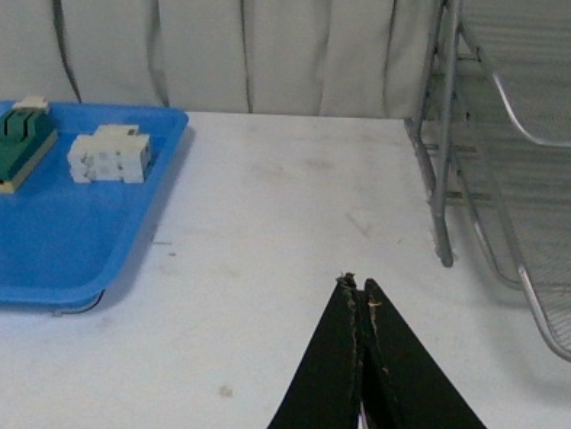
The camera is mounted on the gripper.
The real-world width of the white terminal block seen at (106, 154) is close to 8.3 cm.
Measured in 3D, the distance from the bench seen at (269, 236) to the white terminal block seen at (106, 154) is 19.5 cm.
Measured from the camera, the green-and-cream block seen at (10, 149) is 60.9 cm away.
